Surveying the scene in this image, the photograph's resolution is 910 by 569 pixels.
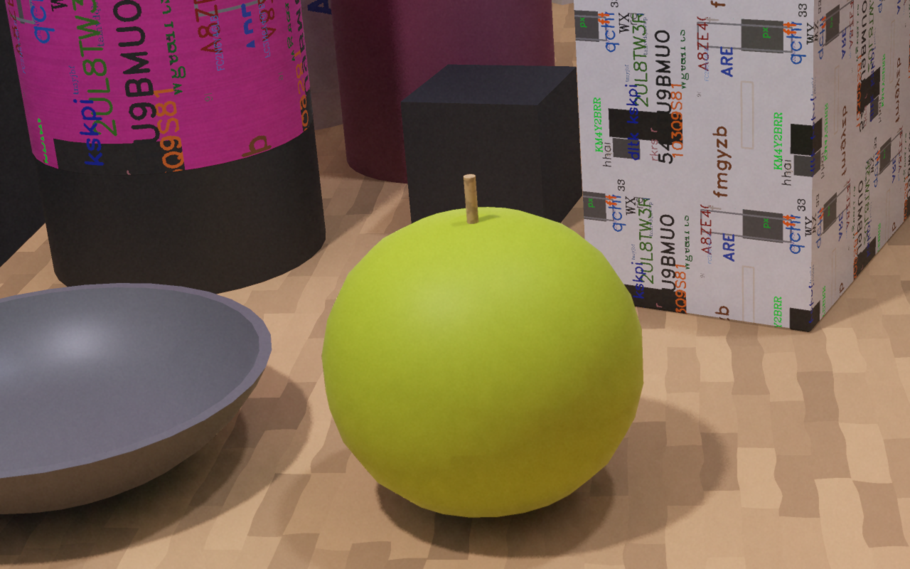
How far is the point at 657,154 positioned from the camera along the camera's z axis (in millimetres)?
434

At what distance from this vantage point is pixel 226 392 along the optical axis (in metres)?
0.397

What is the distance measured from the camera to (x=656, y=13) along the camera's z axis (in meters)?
0.419

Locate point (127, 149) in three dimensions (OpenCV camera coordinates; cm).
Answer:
(-9.5, -3.9, 46.9)

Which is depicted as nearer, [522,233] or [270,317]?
[522,233]

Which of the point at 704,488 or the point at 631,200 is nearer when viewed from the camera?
the point at 704,488

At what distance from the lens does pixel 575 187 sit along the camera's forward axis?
53.7cm

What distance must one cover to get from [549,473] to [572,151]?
0.717ft

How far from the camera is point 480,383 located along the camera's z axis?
319 millimetres

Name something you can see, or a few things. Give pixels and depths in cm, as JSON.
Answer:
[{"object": "cube", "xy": [494, 139], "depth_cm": 50.0}]

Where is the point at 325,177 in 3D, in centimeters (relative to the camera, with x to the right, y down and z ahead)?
(-4.7, -3.9, 58.5)

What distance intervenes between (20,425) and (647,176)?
17.6 centimetres

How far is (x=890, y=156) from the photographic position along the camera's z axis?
0.476 m

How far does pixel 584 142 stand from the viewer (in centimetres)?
44.4

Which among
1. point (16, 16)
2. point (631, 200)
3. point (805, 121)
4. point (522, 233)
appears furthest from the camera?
point (16, 16)

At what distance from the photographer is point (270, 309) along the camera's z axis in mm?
474

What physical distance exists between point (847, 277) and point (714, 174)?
0.056 meters

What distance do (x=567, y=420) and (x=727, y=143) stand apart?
0.414 feet
